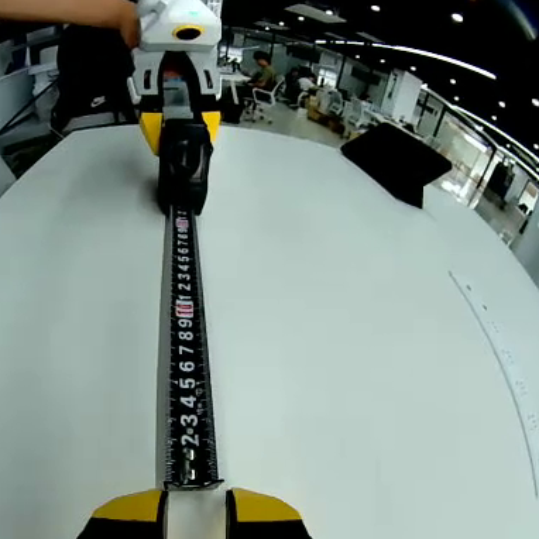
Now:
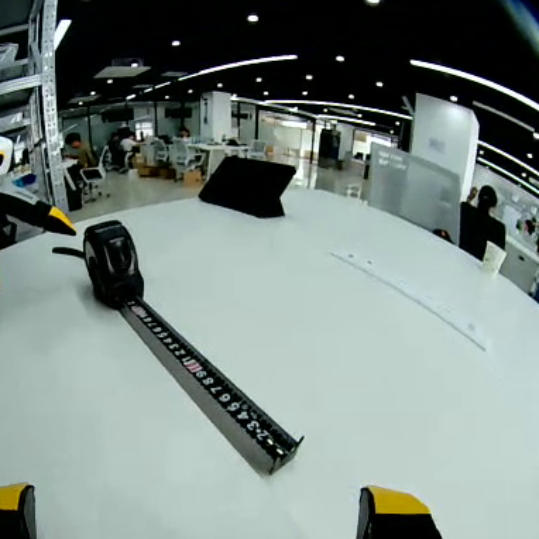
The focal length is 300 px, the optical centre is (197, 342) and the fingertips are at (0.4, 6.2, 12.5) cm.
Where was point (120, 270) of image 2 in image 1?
[182, 173]
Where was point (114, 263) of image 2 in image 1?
[176, 163]
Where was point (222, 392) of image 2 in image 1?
[188, 358]
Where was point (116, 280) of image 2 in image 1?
[177, 183]
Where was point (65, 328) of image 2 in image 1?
[109, 216]
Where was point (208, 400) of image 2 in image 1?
[168, 355]
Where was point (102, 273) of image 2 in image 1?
[164, 170]
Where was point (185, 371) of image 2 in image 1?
[170, 310]
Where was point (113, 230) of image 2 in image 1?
[191, 132]
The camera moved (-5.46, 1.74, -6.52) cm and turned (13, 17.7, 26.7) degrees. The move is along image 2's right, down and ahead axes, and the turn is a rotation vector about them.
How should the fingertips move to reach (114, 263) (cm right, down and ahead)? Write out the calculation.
Match in image 1: (176, 163)
Lens distortion: large, but it has little effect on this depth
With the camera's turn undone = (176, 163) rotated by (-13, -17.7, -26.7) degrees = (21, 279)
Shift in x = 21 - 114 = -93 px
Pixels from centre = 21 - 197 = -176 px
Depth = (focal length * move right - pixels from centre * move ahead) / shift = (300 * (-5.46) - (-176) * (-6.52)) / (-93) = (-1638 - 1147.52) / (-93) = -2785.52 / (-93) = 30.0 cm
Right of the camera ~ -8.7 cm
Down from the camera ~ -8.4 cm
Offset = (right, down, depth) - fingertips = (-8.7, -8.4, 30.0) - (0.4, 6.2, 12.5) = (-9.1, -14.6, 17.5) cm
Between the fingers? no
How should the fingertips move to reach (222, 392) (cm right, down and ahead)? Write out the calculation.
Match in image 1: (188, 358)
Lens distortion: small
With the camera's turn undone = (188, 358) rotated by (-13, -17.7, -26.7) degrees = (118, 455)
Shift in x = 118 - 222 = -104 px
Pixels from centre = 118 - 197 = -79 px
Depth = (focal length * move right - pixels from centre * move ahead) / shift = (300 * (-5.46) - (-79) * (-6.52)) / (-104) = (-1638 - 515.08) / (-104) = -2153.08 / (-104) = 20.7 cm
Right of the camera = (x - centre x) * depth / focal length = (222 - 197) * 20.7 / 300 = 1.7 cm
Down from the camera = (y - centre y) * depth / focal length = (392 - 342) * 20.7 / 300 = 3.5 cm
Offset = (right, down, depth) - fingertips = (1.7, 3.5, 20.7) - (0.4, 6.2, 12.5) = (1.3, -2.7, 8.2) cm
Between the fingers? no
